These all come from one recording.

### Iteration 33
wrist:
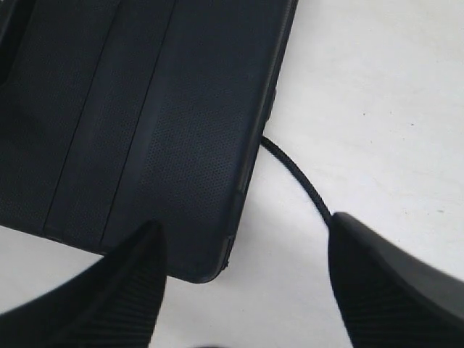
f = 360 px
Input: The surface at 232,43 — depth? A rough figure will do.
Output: 242 millimeters

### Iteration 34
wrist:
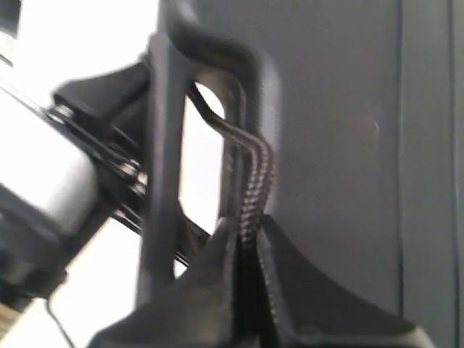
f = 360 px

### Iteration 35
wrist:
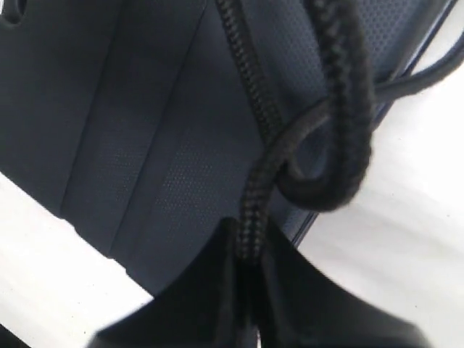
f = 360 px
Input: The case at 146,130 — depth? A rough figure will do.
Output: 177 millimeters
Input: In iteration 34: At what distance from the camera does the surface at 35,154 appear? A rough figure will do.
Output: 106 millimeters
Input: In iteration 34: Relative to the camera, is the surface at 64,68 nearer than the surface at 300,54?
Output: no
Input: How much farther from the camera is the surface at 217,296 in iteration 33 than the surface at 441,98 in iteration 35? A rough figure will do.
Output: 108 millimeters
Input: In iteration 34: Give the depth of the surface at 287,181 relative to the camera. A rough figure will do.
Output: 153 millimeters
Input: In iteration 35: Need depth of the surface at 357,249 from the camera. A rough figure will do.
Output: 195 millimeters
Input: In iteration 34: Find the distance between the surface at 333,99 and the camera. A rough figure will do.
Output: 168 millimeters
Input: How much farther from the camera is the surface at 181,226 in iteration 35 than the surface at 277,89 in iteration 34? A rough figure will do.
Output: 23 millimeters
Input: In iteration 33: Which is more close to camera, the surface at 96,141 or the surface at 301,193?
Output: the surface at 96,141
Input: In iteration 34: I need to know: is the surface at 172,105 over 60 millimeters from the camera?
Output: yes
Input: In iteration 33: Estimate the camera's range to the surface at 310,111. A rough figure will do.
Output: 292 millimeters
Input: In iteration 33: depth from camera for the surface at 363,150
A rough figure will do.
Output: 284 millimeters
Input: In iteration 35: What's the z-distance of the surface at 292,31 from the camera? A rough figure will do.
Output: 139 millimeters
